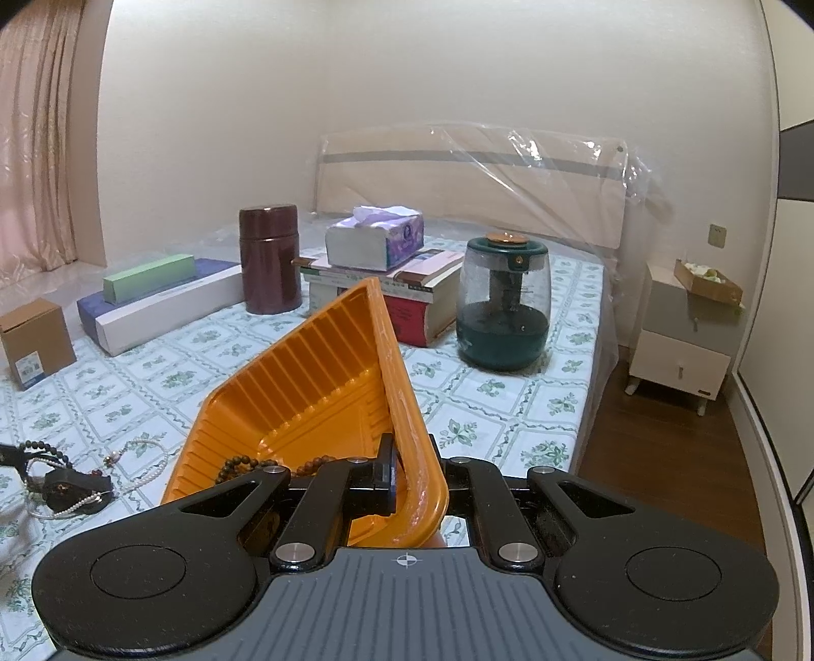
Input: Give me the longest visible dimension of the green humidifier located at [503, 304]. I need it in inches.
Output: I'd put the green humidifier located at [503, 304] at 6.5 in.
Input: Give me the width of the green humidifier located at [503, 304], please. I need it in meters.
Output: About 0.117 m, judging by the image.
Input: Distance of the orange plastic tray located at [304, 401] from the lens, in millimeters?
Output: The orange plastic tray located at [304, 401] sits about 337 mm away.
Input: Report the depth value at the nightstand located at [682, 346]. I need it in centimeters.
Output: Depth: 111.1 cm.
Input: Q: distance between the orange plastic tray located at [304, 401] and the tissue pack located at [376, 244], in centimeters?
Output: I'd say 24.4 cm.
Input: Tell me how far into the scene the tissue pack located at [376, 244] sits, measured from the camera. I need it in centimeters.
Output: I'd estimate 48.6 cm.
